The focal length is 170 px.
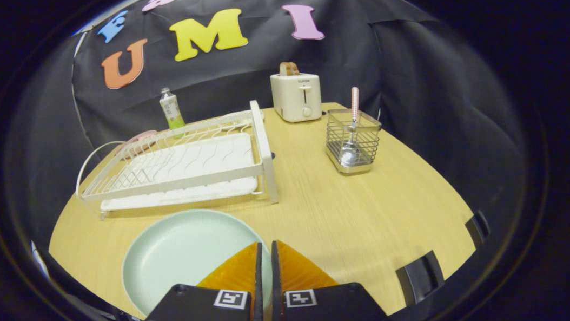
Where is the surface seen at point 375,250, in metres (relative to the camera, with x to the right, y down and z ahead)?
(0.107, 0.112, 0.152)

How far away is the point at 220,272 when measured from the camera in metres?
0.081

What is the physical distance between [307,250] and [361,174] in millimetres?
191

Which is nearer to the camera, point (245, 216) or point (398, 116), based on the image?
point (245, 216)

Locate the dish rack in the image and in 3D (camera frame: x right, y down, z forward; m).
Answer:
(181, 163), at (-0.237, 0.003, 0.354)

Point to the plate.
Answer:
(176,252)

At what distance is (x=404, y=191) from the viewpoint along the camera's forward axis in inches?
9.38

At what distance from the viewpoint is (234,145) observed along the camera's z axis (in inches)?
16.00

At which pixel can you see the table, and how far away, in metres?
(349,214), 0.211 metres

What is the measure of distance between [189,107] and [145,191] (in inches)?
25.24

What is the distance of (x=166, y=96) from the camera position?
0.420 metres

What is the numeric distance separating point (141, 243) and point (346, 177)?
1.143 ft

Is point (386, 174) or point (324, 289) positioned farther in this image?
point (386, 174)

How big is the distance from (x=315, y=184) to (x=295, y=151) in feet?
0.433

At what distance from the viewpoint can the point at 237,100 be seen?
0.724 meters

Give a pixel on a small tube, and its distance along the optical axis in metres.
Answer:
(171, 110), 0.452 metres

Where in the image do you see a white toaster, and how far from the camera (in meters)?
[296,96], 0.470 meters

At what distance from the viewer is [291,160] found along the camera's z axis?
1.171ft

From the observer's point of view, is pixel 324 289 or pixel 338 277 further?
pixel 338 277

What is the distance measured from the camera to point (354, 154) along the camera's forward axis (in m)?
0.288

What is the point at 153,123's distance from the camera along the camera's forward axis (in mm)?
663

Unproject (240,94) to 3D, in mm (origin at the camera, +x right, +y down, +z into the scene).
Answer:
(-191, -344, 712)

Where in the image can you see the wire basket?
(353,140)
